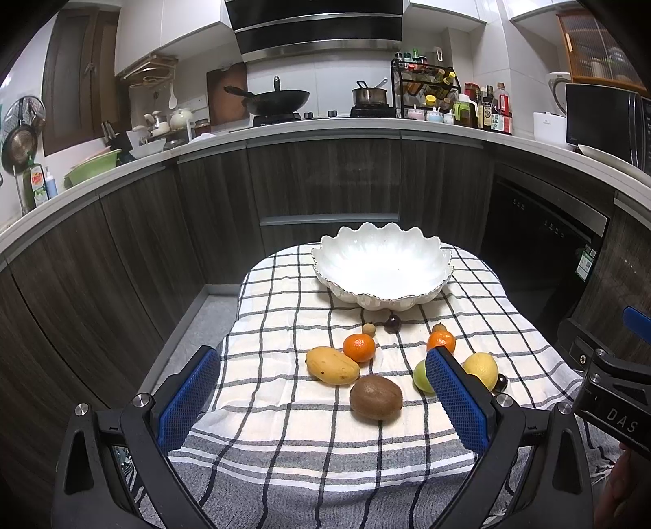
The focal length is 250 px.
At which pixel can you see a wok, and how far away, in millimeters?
[277, 100], 890 millimeters

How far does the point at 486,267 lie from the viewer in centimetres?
53.5

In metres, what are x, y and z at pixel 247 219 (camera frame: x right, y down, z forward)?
(-0.329, -0.249, 1.040)

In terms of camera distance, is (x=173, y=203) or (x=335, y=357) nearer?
(x=335, y=357)

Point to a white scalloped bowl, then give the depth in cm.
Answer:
(383, 269), 55.5 cm

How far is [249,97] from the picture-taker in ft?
2.753

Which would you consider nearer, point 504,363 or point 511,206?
point 504,363

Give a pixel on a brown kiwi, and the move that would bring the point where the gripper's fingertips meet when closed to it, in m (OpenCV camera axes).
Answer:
(375, 397), offset (0.060, 0.101, 0.124)

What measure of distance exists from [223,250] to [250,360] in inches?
35.05

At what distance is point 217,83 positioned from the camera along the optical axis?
3.597 ft

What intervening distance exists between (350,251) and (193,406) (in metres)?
0.531

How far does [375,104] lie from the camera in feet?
3.037

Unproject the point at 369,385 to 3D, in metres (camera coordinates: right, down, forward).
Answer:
(0.054, 0.126, 0.268)

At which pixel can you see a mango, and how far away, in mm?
[332,364], 318 mm

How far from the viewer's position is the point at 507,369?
0.969 ft

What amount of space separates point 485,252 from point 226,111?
63.66 inches

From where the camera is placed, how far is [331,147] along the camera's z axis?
0.850 m

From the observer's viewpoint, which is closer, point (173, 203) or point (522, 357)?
point (522, 357)

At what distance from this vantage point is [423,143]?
0.798 metres

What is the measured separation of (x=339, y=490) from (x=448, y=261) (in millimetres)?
431

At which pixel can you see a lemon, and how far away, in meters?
(482,368), 0.259 meters

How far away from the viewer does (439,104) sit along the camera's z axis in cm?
93.2
